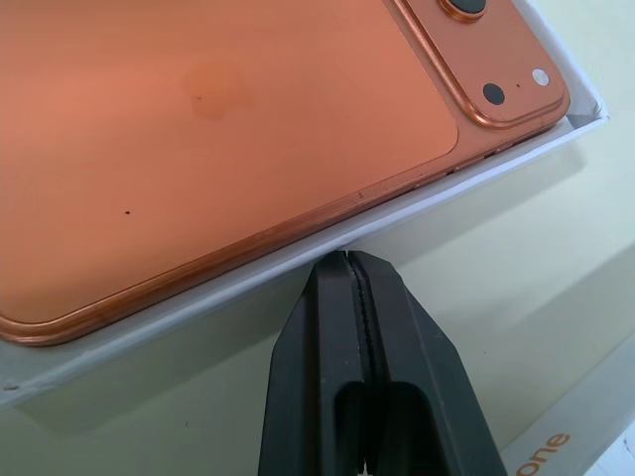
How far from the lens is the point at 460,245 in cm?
12.1

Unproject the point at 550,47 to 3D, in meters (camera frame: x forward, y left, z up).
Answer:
(0.131, -0.080, 0.064)

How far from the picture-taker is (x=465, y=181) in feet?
0.336

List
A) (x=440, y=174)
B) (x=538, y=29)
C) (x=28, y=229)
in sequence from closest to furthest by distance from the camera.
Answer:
(x=28, y=229), (x=440, y=174), (x=538, y=29)

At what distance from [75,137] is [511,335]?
12.4 centimetres

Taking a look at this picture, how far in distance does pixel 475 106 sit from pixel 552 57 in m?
0.052

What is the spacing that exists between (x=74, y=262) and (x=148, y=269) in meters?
0.013

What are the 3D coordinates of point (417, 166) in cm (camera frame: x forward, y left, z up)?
(9.6, -2.6, 1.7)

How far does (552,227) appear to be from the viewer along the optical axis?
13.4 cm

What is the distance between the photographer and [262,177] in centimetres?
8.6

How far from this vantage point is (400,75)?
104 mm

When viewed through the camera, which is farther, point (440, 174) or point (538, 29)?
point (538, 29)

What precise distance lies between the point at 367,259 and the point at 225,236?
3.0 centimetres

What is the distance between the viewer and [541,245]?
0.130 metres

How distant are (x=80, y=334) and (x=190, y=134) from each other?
0.151 ft

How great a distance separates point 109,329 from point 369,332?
49 mm

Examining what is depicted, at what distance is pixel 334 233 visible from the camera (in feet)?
0.291

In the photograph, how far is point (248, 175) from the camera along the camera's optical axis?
0.085 metres

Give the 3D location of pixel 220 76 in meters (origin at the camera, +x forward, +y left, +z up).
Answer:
(0.092, 0.022, 0.038)

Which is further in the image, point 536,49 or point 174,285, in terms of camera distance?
point 536,49

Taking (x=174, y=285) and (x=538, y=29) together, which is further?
(x=538, y=29)

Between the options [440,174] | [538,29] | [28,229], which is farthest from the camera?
[538,29]

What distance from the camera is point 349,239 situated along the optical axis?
89 mm
